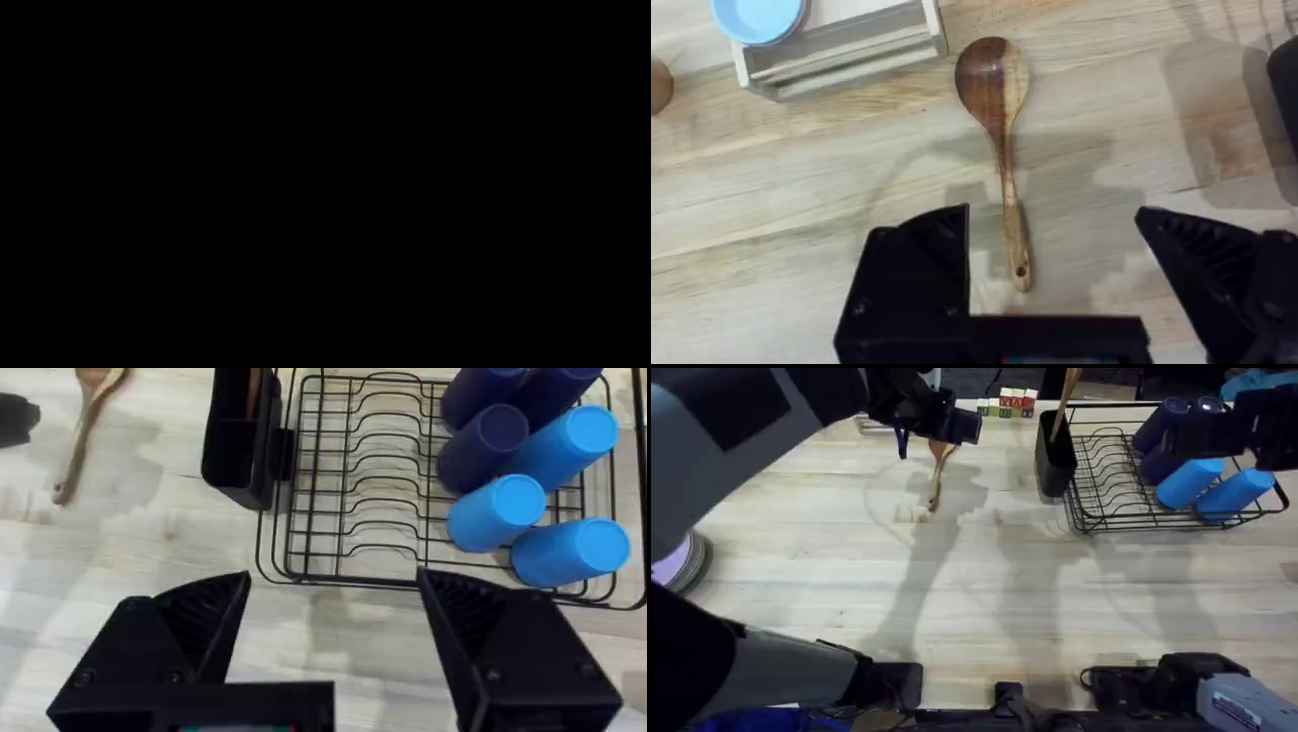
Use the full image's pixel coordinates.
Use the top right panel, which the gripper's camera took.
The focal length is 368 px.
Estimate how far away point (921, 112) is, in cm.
36.6
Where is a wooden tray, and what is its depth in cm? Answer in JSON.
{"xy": [843, 51], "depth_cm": 33.0}
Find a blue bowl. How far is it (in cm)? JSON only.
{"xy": [757, 15], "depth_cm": 30.9}
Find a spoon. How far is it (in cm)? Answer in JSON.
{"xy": [1001, 120], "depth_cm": 35.0}
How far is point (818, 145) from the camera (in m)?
0.372
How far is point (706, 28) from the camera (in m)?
0.385
